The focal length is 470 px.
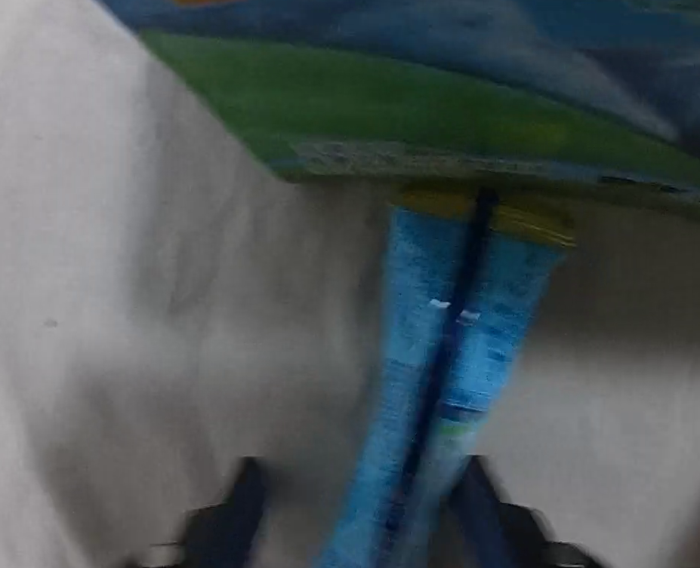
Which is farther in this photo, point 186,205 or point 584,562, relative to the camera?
point 186,205

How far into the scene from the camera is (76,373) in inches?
5.84

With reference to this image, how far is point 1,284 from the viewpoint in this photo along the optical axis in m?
0.16

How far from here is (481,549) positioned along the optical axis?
8.8 centimetres

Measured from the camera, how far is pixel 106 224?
0.15 metres

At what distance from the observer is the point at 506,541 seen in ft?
0.26

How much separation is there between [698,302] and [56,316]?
0.749ft

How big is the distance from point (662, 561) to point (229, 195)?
0.19 metres

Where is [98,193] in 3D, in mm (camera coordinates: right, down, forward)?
(-94, -37, 154)

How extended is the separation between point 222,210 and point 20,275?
0.10 m

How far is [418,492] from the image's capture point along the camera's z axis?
11.1 centimetres

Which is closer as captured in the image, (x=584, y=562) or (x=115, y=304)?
(x=584, y=562)

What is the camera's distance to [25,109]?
0.16m

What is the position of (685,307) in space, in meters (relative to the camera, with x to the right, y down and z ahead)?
(0.107, 0.004, 0.120)

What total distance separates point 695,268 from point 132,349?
0.19 meters

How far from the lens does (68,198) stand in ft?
0.51

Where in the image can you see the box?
[507, 21]
